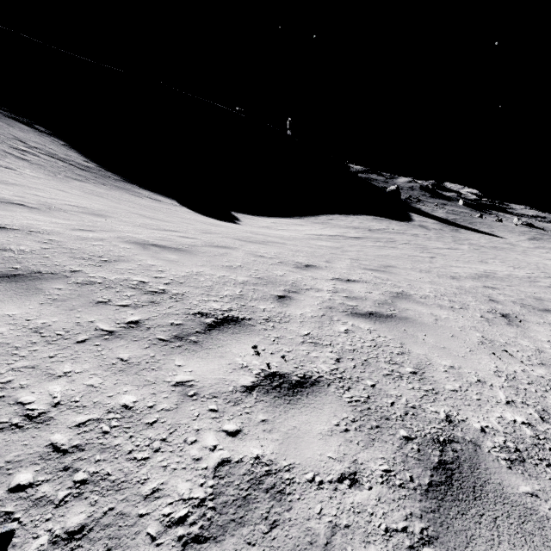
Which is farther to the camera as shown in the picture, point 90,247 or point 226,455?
point 90,247

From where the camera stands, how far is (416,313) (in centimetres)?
456

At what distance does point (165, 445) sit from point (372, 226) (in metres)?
34.5

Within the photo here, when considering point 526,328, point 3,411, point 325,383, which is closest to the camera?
point 3,411

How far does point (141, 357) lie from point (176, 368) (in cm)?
29

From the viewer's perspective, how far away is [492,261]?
17094mm

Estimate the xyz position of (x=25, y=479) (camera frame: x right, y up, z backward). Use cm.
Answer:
(-108, -88, -119)

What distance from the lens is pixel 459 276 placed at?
9.66 m

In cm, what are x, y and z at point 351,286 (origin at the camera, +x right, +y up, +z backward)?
(155, -22, -560)

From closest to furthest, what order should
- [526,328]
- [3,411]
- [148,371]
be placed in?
[3,411]
[148,371]
[526,328]

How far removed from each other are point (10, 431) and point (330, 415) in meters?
1.80

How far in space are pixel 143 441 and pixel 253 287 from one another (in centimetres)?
287

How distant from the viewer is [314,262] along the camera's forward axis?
7.39 metres

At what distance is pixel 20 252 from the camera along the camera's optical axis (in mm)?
3473

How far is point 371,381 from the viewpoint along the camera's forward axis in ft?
7.97

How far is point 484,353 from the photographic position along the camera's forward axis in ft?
11.6

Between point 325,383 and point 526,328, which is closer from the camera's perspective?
point 325,383

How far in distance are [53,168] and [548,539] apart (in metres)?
25.7

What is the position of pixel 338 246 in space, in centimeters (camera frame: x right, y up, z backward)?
(327, 149, -1425)

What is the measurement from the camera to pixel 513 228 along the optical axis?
56.2m

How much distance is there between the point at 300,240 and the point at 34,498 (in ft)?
43.4

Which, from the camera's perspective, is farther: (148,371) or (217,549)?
(148,371)

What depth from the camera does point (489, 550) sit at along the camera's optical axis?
131 cm
